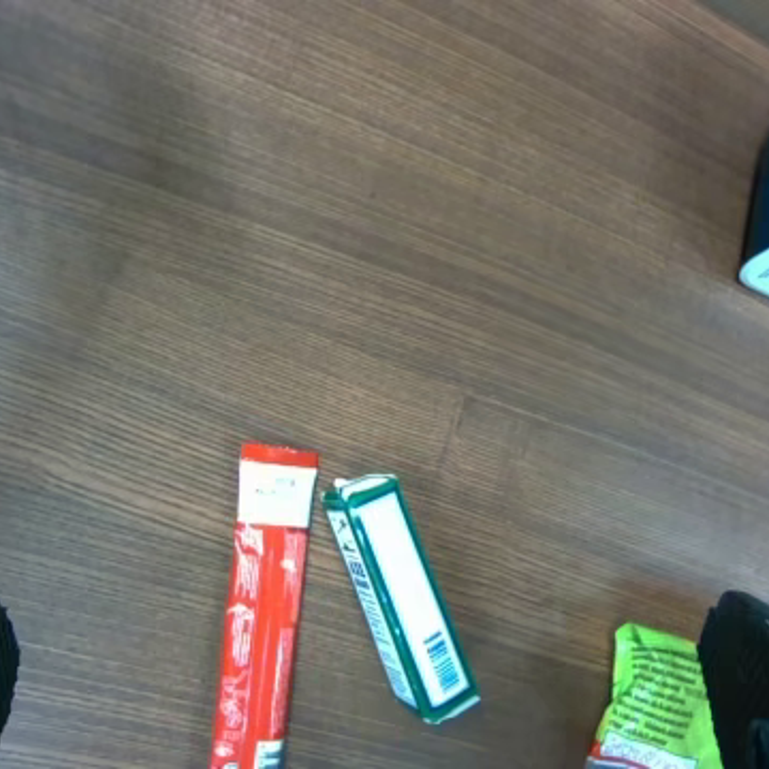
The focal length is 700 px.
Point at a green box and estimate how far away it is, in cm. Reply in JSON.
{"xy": [430, 673], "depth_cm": 26.7}
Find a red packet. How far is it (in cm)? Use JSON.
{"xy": [278, 471], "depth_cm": 28.9}
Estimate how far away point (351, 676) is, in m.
0.292
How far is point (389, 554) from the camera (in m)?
0.270
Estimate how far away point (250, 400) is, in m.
0.298
